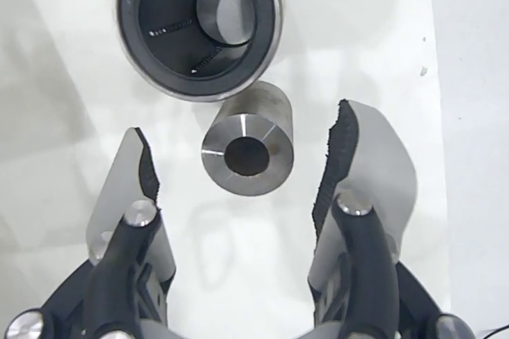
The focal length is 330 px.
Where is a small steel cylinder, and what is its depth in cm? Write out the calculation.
Location: (248, 143)
Edges: (203, 140), (292, 137)
Size in pixels = √((292 − 203)² + (140 − 137)²) = 89 px
Physical size ≈ 3.5 cm
Distance from the camera = focal length × physical size ÷ size in pixels = 330 × 3.5 ÷ 89 = 13.0 cm
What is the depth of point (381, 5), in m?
0.148
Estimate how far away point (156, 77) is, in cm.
10.5
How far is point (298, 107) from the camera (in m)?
0.173
